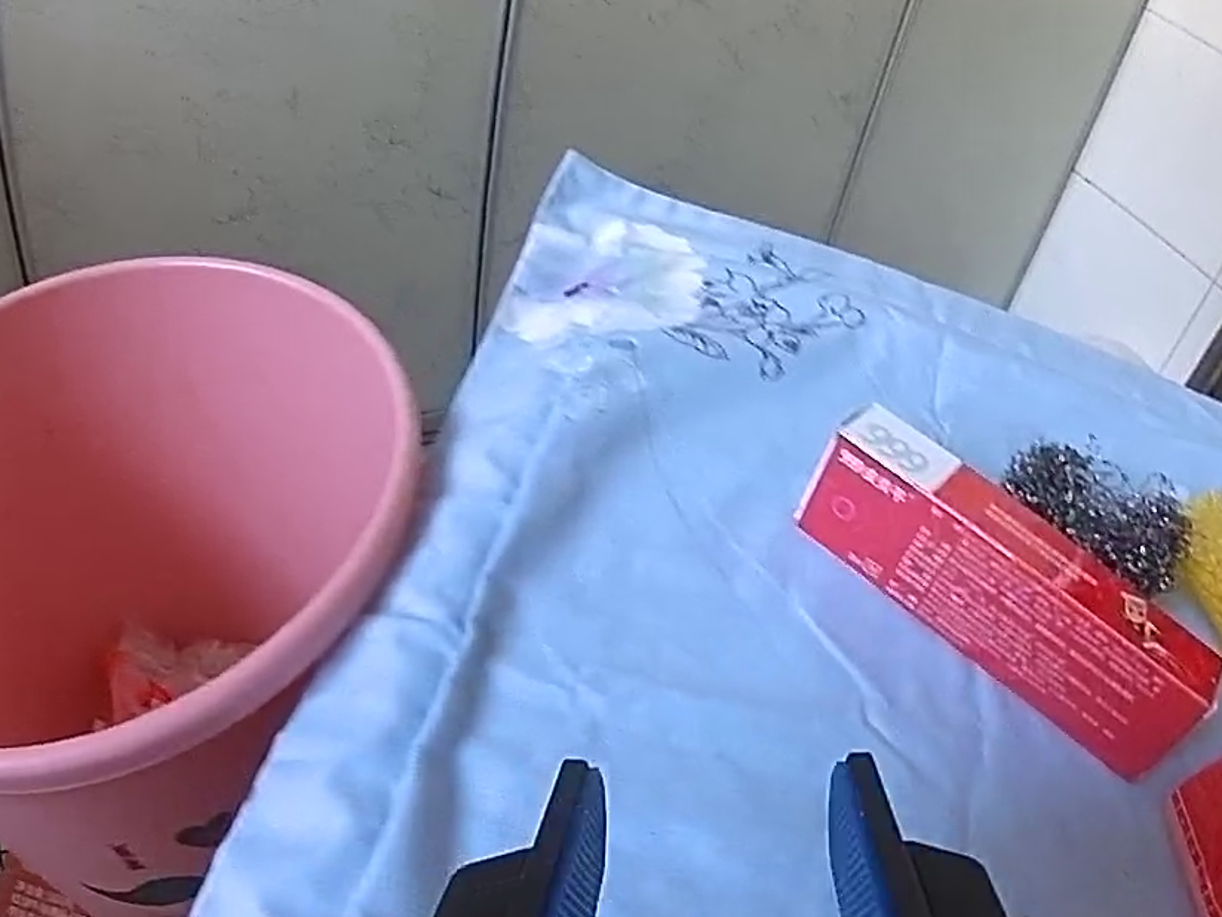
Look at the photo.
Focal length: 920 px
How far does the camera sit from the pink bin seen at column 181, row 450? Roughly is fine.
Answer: 34 cm
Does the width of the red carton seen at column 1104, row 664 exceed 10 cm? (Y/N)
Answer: N
